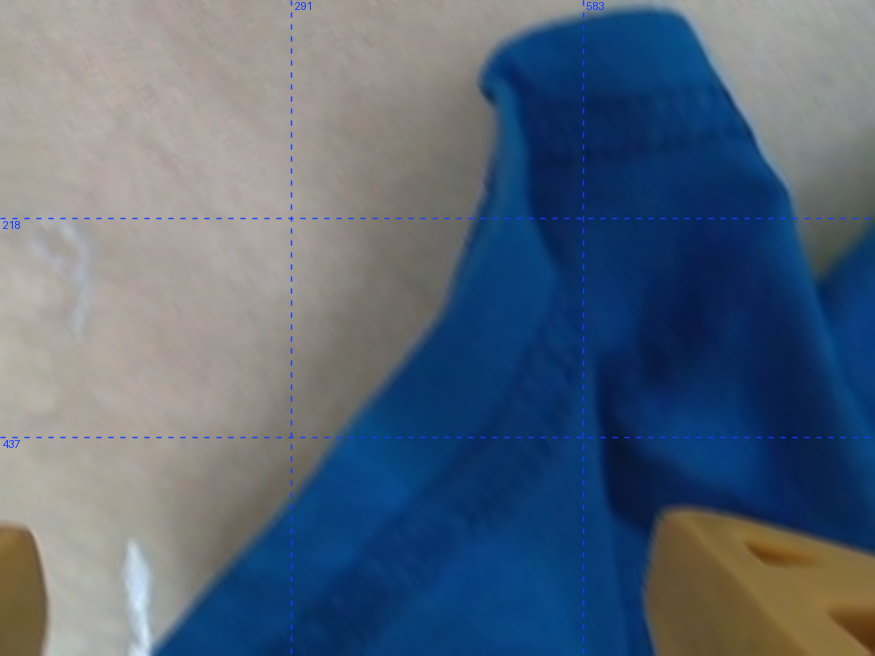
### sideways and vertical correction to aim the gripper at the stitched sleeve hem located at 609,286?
3.5 cm to the right / 1.5 cm up

